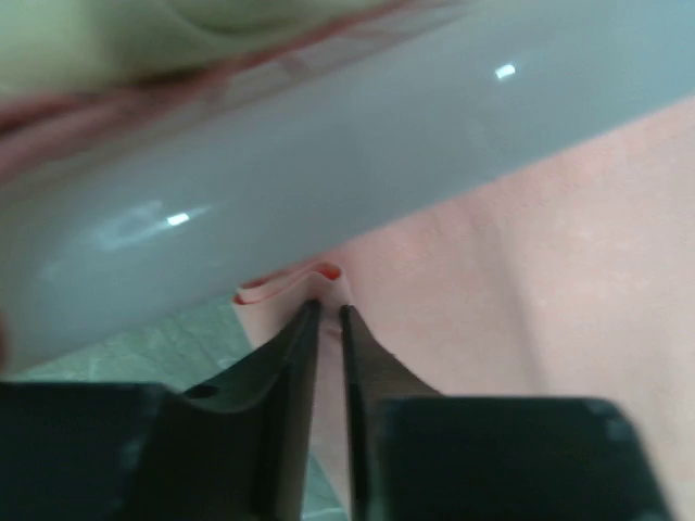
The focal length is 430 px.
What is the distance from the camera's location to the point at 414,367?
16.8cm

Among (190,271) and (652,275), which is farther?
(652,275)

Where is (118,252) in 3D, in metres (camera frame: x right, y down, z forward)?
(-0.073, -0.004, 0.136)

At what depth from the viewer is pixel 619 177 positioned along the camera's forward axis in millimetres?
154

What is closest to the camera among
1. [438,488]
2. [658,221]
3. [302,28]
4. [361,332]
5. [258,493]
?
[438,488]

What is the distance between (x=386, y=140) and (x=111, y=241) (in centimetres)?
9.5

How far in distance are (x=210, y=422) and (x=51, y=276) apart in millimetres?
122

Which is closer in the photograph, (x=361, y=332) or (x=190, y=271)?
(x=361, y=332)

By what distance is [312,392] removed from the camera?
13.1 centimetres

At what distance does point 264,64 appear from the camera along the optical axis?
13.9 cm

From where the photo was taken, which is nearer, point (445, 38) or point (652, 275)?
point (445, 38)

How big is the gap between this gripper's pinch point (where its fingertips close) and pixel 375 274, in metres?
0.022

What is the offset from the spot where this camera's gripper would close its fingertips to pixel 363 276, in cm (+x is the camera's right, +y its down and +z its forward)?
(1.2, -1.3, 0.4)

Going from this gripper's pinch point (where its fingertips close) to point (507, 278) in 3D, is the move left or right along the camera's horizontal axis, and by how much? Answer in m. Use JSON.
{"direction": "right", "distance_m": 0.067}

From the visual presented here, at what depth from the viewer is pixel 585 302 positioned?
0.552 ft

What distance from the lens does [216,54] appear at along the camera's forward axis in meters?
0.136

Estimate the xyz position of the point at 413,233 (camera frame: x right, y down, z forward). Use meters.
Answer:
(0.024, -0.010, 0.151)

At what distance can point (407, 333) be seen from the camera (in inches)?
6.41

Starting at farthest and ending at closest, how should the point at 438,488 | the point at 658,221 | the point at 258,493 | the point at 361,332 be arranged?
1. the point at 658,221
2. the point at 361,332
3. the point at 258,493
4. the point at 438,488

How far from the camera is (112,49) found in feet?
0.414

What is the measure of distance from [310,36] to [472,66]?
54 mm

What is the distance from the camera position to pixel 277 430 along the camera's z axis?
7.1 centimetres

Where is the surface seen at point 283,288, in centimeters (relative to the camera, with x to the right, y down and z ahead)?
(-2.2, 0.9, 14.9)

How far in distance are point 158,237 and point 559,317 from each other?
153 mm

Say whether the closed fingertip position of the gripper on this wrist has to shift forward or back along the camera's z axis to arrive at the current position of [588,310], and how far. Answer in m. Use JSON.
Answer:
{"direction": "forward", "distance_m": 0.020}

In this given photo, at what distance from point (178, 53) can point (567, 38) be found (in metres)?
0.126

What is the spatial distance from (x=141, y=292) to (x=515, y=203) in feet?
0.438
